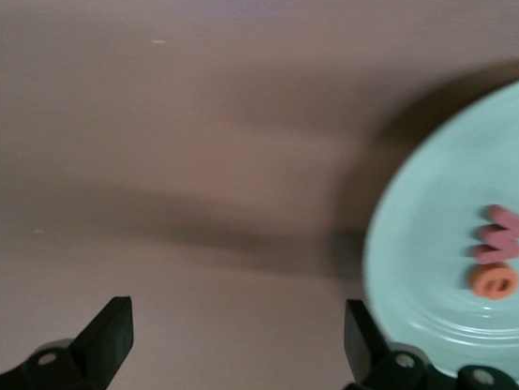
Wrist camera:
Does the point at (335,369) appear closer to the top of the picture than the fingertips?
No.
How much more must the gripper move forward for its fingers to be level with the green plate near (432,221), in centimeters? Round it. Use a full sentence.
Along the gripper's pointing direction, the green plate near (432,221) lies ahead of the fingertips by 5 cm.
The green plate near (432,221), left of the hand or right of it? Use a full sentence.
To grasp the green plate near (432,221), the jaws have to slide right.
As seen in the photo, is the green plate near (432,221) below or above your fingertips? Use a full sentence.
In the photo, the green plate near (432,221) is above the fingertips.
